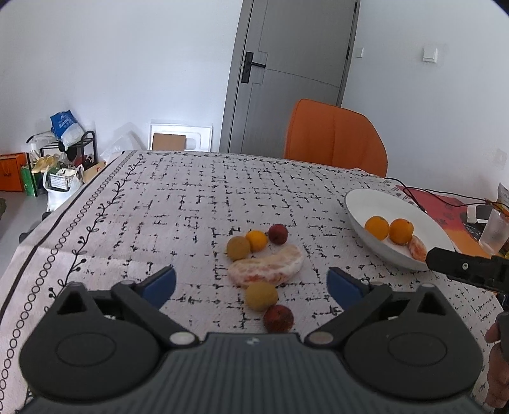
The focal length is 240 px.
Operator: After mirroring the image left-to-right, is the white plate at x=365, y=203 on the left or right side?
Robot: Left.
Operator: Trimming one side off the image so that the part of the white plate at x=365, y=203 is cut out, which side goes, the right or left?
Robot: Right.
